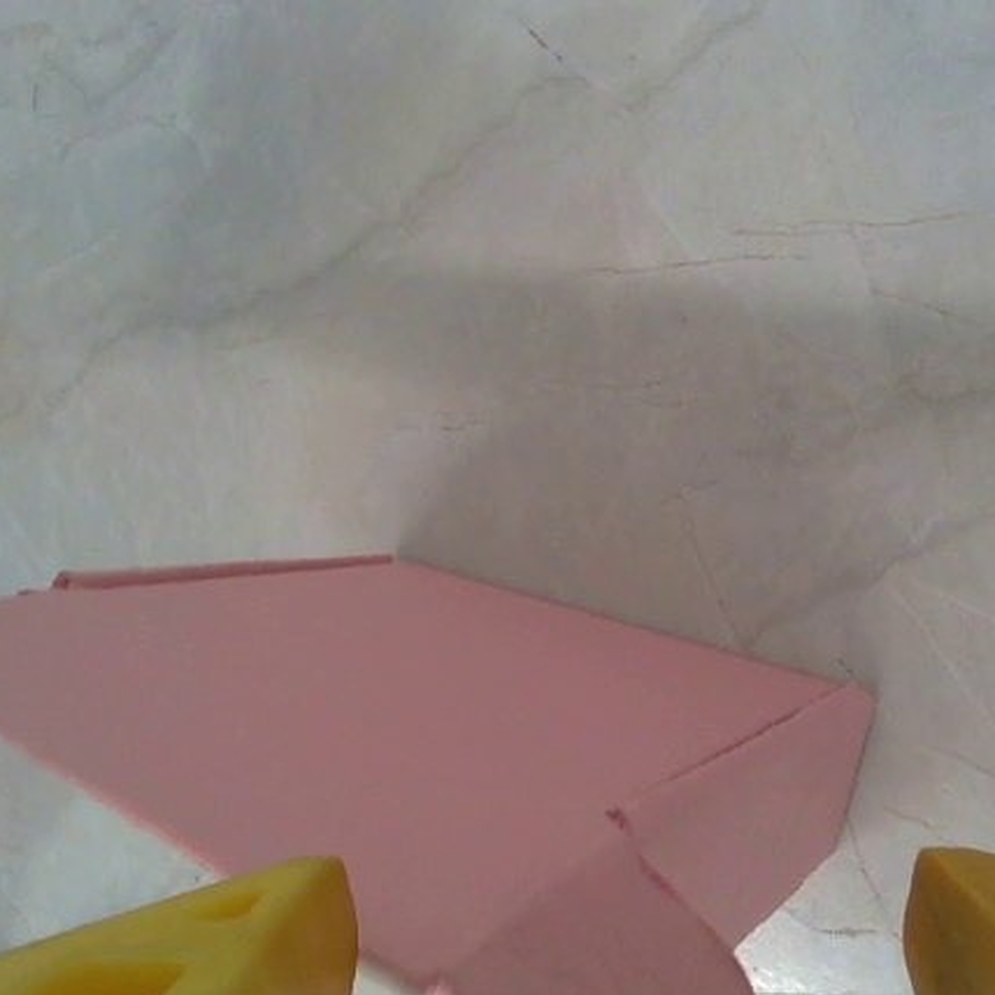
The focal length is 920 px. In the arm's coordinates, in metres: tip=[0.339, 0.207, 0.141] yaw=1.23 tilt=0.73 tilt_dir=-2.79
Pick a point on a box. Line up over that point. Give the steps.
Box: at (391, 745)
Where the gripper would land: (911, 756)
Gap right in the image ≈ -0.060 m
Gap up in the image ≈ 0.010 m
Image right, in the arm's axes = (cos(yaw), sin(yaw)) = (cos(1.23), sin(1.23)) = (0.334, 0.942)
Image up, in the arm's axes = (-sin(yaw), cos(yaw)) = (-0.942, 0.334)
Move = gap right · image right + gap up · image up = -0.060 · (0.334, 0.942) + 0.010 · (-0.942, 0.334) = (-0.029, -0.053) m
Goal = tip + move = (0.339, 0.207) + (-0.029, -0.053) = (0.310, 0.154) m
Length of the move = √((-0.029)² + (-0.053)²) = 0.060 m
Already lined up (within 0.02 m)? 0.060 ≥ 0.02, so no
